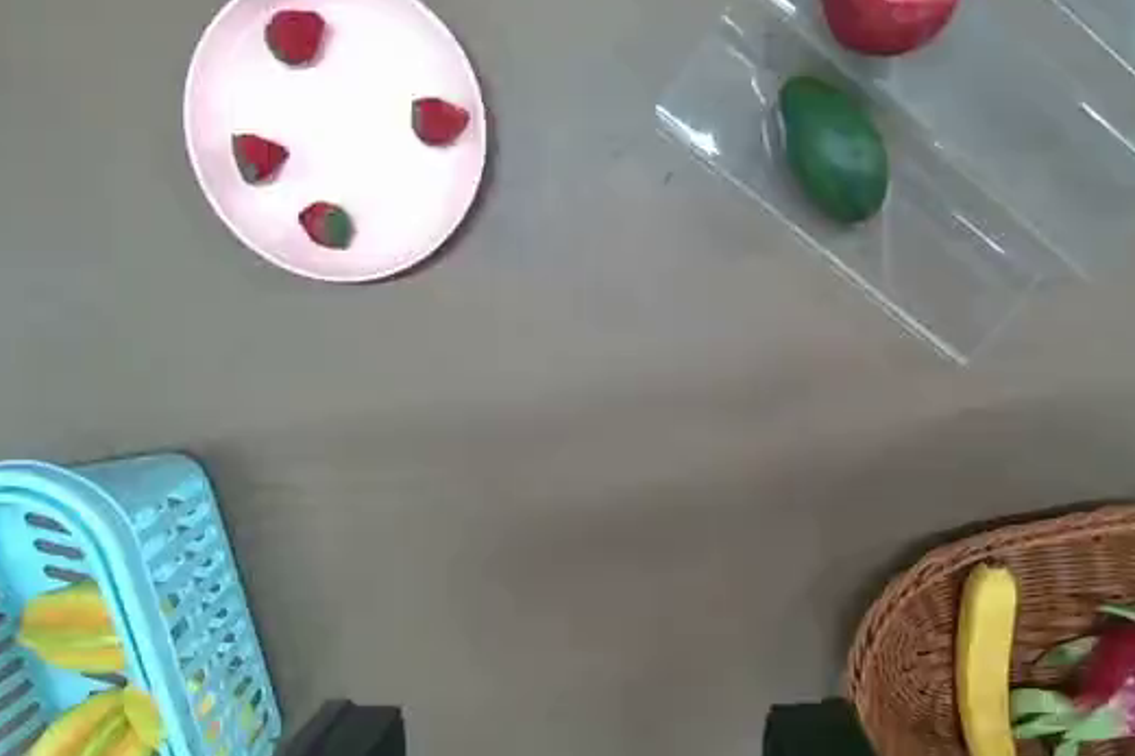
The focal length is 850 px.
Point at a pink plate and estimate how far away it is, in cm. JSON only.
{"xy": [340, 110], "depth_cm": 56.8}
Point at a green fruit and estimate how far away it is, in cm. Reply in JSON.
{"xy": [835, 149], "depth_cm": 51.4}
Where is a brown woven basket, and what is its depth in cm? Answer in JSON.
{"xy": [1133, 552], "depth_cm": 65.4}
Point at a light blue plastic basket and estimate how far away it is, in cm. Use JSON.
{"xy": [194, 665], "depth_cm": 54.8}
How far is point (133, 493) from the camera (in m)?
0.534
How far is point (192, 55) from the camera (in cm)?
56.2
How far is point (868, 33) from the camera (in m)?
0.442
